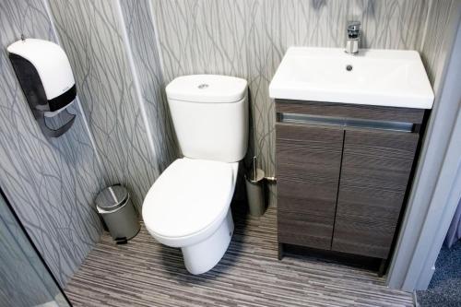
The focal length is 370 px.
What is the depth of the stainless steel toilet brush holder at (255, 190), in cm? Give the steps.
Endpoints: (254, 156), (255, 216)
Real size ≈ 33.8 cm
Size in the image = sqrt((255 - 254)^2 + (216 - 156)^2) = 60 px
Distance from the camera = focal length * real size / size in the image = 370 * 33.8 / 60 = 208.4 cm
